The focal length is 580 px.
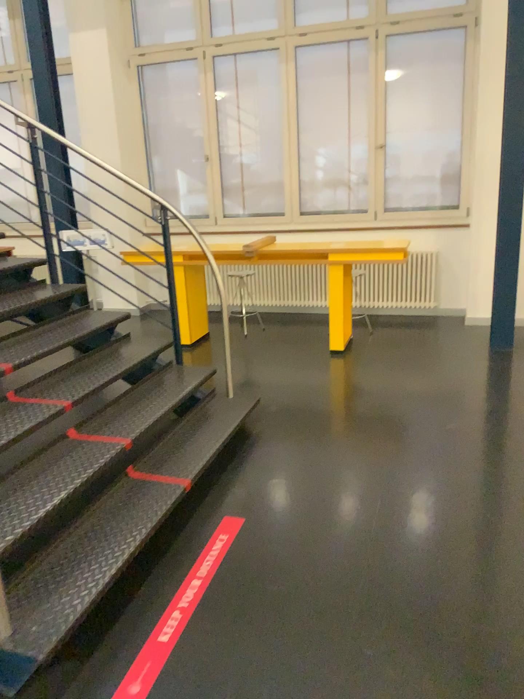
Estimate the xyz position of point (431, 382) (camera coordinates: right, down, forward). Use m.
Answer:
(1.20, 0.29, 4.09)

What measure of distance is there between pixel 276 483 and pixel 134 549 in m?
0.90

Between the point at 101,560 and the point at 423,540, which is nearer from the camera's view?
the point at 101,560

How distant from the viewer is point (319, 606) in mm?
2043

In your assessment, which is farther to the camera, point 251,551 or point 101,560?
point 251,551

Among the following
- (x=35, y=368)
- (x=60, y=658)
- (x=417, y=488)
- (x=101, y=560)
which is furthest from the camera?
(x=35, y=368)

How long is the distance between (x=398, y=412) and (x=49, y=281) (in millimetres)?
2384

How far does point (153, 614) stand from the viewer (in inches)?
80.4

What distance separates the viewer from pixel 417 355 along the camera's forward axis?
4680mm

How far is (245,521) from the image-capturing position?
258 cm

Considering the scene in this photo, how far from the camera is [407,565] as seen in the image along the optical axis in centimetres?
222

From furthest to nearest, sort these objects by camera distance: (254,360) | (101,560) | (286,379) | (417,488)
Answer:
(254,360) > (286,379) > (417,488) > (101,560)

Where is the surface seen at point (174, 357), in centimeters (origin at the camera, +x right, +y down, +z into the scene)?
(-56, 10, 377)

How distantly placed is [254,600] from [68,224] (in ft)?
9.12

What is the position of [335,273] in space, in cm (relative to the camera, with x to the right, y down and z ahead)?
(61, -56, 473)

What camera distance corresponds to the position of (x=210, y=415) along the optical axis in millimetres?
3363

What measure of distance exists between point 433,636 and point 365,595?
0.27 metres

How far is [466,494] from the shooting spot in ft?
8.76

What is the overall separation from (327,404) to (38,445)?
1.94 m

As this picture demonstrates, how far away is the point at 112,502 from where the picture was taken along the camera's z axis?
2.47m

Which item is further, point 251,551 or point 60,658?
point 251,551

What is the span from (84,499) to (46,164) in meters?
2.33

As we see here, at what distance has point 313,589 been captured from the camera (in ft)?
6.97
